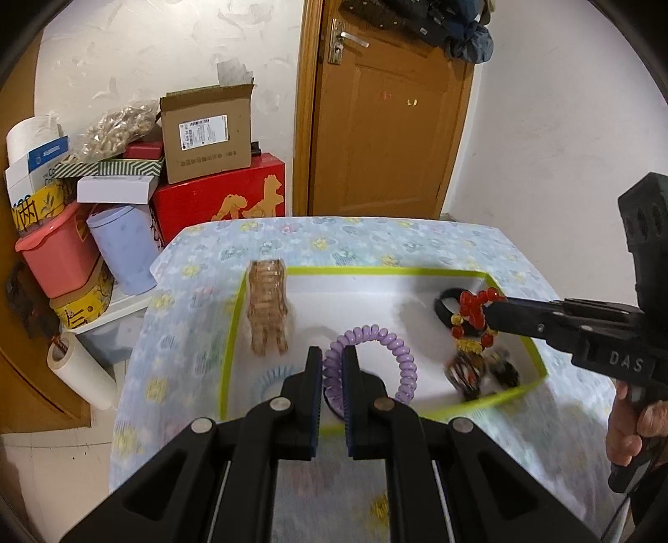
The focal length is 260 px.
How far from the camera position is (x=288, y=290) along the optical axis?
0.26 meters

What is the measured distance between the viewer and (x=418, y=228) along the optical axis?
403mm

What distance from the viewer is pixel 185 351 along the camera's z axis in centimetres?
20.3

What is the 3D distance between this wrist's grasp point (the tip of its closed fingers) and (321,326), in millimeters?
109

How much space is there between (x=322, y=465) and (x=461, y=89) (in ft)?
4.94

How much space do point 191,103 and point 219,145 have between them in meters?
0.15

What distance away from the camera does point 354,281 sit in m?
0.26

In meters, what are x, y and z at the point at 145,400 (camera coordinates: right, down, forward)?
(-0.156, 0.096, 0.160)

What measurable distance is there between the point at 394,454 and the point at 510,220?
1409 mm

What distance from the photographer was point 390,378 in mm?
203

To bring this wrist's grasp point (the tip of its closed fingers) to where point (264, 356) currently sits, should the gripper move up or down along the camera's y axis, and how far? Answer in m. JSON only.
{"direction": "down", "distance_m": 0.024}

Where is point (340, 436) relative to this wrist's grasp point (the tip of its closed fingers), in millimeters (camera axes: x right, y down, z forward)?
(8, 74, 34)

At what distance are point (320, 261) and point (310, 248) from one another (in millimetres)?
30

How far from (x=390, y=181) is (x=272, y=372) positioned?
110.1 centimetres

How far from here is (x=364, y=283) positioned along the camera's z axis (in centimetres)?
26.6

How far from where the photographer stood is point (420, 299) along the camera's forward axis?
0.897ft

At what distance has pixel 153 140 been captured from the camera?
470 mm

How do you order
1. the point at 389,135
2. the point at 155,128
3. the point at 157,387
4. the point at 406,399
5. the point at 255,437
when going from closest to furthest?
the point at 255,437, the point at 406,399, the point at 157,387, the point at 155,128, the point at 389,135

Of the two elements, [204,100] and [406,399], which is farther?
[204,100]

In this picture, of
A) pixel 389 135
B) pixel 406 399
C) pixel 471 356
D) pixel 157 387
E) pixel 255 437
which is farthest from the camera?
pixel 389 135

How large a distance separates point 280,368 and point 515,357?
0.24 m

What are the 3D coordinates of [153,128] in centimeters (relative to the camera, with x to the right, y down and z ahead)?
(-45.8, -41.2, 45.2)

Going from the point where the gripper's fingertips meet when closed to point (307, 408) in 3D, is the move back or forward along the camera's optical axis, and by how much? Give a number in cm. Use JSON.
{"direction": "back", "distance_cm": 5.2}

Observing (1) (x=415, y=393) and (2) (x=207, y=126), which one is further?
(2) (x=207, y=126)

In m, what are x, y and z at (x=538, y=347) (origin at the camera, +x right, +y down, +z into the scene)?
(0.255, 0.074, 0.232)

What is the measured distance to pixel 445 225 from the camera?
0.42 metres
